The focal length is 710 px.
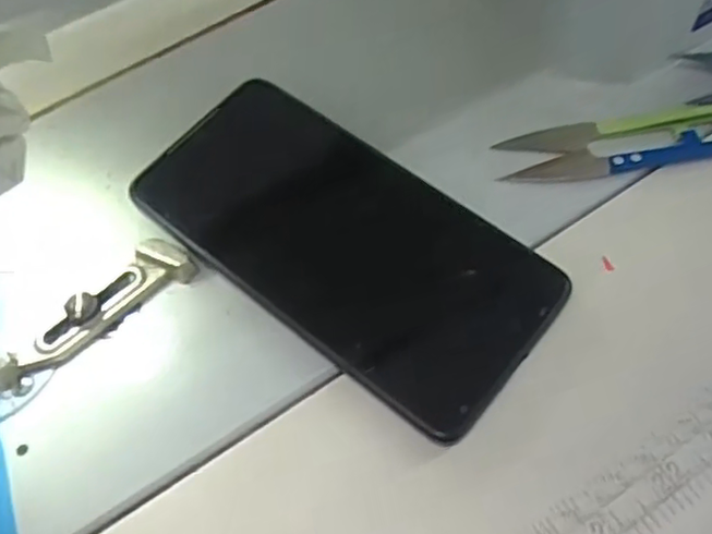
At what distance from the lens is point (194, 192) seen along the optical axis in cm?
28.1

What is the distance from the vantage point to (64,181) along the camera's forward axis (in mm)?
306

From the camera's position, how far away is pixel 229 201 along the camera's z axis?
0.278 meters

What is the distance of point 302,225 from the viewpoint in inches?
10.60

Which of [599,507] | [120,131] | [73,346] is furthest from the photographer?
[120,131]

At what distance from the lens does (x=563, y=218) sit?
274 millimetres

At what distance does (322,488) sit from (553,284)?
10.7 centimetres

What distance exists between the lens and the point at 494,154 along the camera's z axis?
291 millimetres

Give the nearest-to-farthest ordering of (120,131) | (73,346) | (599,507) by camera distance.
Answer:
(599,507) → (73,346) → (120,131)

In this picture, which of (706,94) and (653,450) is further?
(706,94)

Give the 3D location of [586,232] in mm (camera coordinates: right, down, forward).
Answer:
(89, -13, 272)

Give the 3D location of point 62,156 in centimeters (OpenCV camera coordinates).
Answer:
(-12.6, -4.8, 31.1)

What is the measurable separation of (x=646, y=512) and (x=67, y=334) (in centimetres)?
21.0

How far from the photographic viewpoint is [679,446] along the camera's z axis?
0.758ft

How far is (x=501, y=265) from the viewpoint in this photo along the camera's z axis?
0.831 feet

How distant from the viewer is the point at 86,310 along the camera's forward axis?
0.866ft

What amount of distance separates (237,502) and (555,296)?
13.0 cm

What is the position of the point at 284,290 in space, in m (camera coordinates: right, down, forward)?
(-0.026, 0.009, 0.261)

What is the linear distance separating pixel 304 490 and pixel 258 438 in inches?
0.96

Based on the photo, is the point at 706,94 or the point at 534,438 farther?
the point at 706,94

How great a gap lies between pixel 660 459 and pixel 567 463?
30mm

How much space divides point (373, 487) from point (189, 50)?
216mm

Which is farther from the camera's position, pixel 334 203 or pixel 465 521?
pixel 334 203
